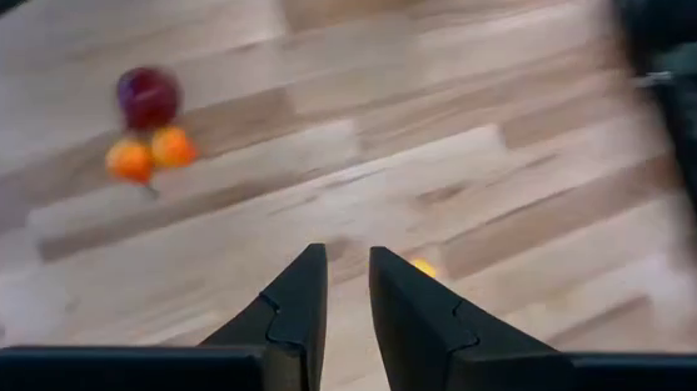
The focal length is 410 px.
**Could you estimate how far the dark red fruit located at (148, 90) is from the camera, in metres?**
Around 0.301m

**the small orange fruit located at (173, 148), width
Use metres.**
Around 0.032m

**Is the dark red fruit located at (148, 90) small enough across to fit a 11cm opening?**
Yes

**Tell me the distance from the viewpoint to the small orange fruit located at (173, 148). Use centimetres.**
Around 31.9cm

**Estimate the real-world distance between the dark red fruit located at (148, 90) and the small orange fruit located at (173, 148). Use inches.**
Around 1.8in

